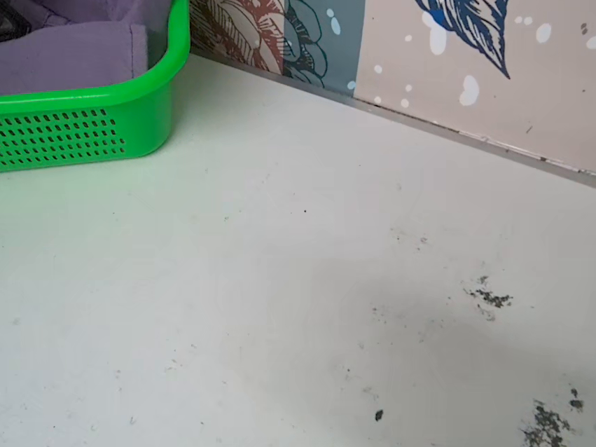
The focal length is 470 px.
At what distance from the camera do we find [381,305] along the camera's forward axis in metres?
0.347

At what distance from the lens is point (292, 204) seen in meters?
0.402

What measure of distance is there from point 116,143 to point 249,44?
20.9 cm

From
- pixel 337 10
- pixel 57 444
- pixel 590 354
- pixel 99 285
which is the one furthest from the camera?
pixel 337 10

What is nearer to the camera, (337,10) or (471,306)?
(471,306)

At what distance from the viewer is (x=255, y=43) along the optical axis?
1.739 feet

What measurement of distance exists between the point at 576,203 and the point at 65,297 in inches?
16.38

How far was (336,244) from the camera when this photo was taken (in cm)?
37.8

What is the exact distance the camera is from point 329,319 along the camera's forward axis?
1.120 ft

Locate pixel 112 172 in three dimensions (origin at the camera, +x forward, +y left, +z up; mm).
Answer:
(425, 169, 43)

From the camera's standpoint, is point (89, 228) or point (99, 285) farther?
point (89, 228)

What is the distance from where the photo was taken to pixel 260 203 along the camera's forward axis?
1.320ft

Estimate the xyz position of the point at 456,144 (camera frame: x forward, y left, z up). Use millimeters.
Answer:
(443, -147, 69)

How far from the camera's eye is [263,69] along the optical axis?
1.793 ft

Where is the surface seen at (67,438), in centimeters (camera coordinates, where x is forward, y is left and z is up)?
(29.4, 14.5, -12.6)

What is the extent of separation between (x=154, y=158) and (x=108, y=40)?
103 mm

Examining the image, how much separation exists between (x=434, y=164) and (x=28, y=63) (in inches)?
13.70

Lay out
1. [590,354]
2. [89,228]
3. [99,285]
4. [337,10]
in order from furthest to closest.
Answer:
[337,10]
[89,228]
[99,285]
[590,354]

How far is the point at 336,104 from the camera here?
0.477m

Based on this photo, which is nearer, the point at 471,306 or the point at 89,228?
the point at 471,306

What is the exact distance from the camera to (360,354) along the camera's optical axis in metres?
0.325

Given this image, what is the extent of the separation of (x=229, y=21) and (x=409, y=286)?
34.8 cm

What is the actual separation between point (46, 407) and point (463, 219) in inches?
13.13
